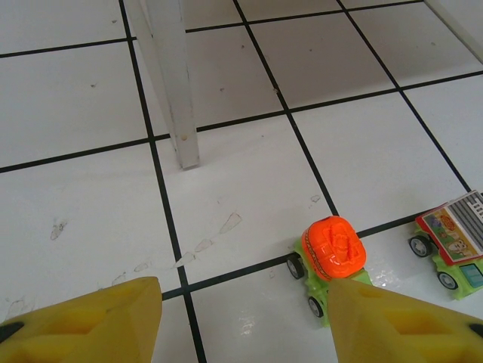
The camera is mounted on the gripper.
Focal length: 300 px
1. To stack the grey-topped green toy at (453, 237) on top of the white shelf leg at (172, 83), which way across the picture must the grey-topped green toy at (453, 237) be moved, left or right?
Left
2. If I put my fingers on the left side of the orange-domed green toy car at (332, 253), from the camera's view, are they between the orange-domed green toy car at (332, 253) and the grey-topped green toy at (453, 237)?
No
3. Which of the grey-topped green toy at (453, 237) or the white shelf leg at (172, 83) sits with a smaller gap to the image's lower border?
The grey-topped green toy
4. A pointer held at the white shelf leg at (172, 83) should indicate the orange-domed green toy car at (332, 253). Which way in the image does it aim horizontally, left or right?
Right
5. If the photo were rotated 90 degrees clockwise, which would be further right: the white shelf leg at (172, 83) or the grey-topped green toy at (453, 237)?
The white shelf leg
